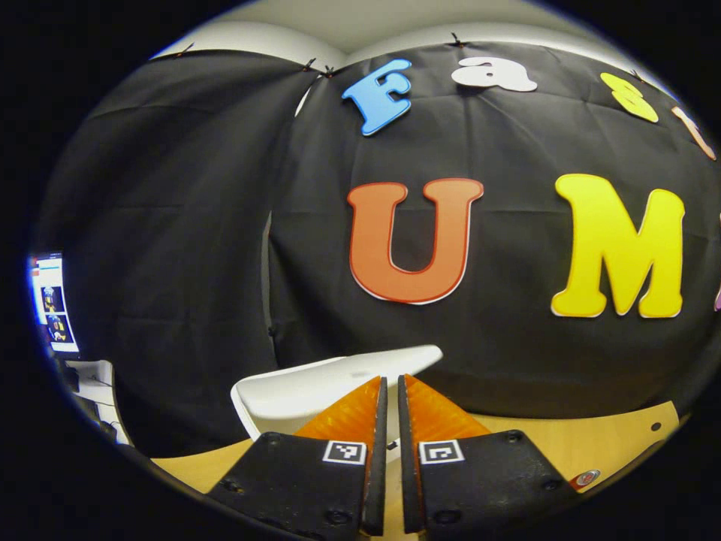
Prompt: camera to pixel (424, 252) distance pls
Roughly is fine. Reply in plain English.
Response: It's 50 centimeters away.

Prompt: Could you check which is nearer to the camera, pixel (461, 367) or pixel (318, 188)? Reply in plain English.
Response: It looks like pixel (461, 367) is nearer.

Prompt: i need the depth for pixel (471, 370)
Roughly is fine. Reply in plain English.
Response: Somewhere near 43 centimeters.

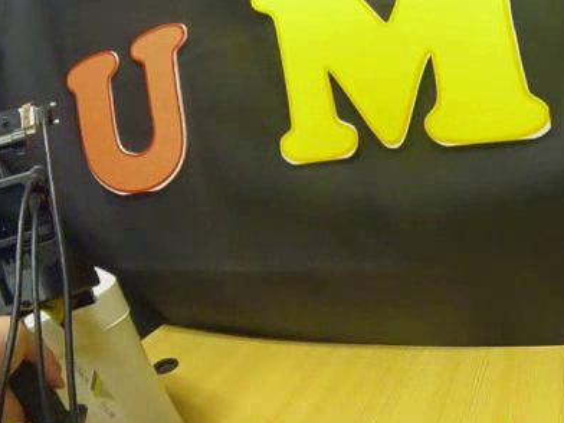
Prompt: camera to pixel (541, 235) distance pls
Roughly is fine. Reply in plain English.
Response: It's 51 centimeters away.

Prompt: Could you check which is nearer to the camera, pixel (397, 239) or pixel (331, 310)? Reply in plain English.
Response: It looks like pixel (397, 239) is nearer.

Prompt: i need the depth for pixel (301, 262)
Roughly is fine. Reply in plain English.
Response: Somewhere near 70 centimeters.

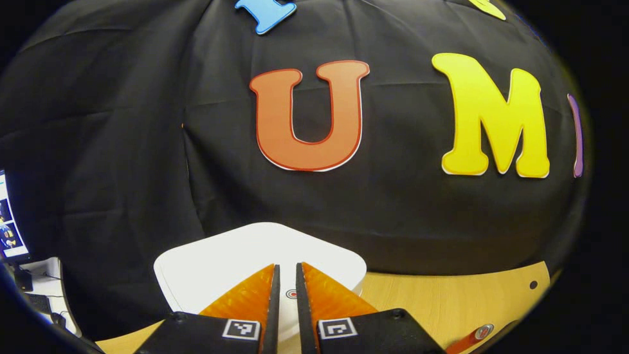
Prompt: camera to pixel (401, 178) distance pls
Roughly is fine. Reply in plain English.
Response: It's 43 centimeters away.

Prompt: Could you check which is nearer to the camera, pixel (164, 248) or pixel (408, 150)? Reply in plain English.
Response: It looks like pixel (408, 150) is nearer.

Prompt: i need the depth for pixel (342, 62)
Roughly is fine. Reply in plain English.
Response: Somewhere near 43 centimeters.

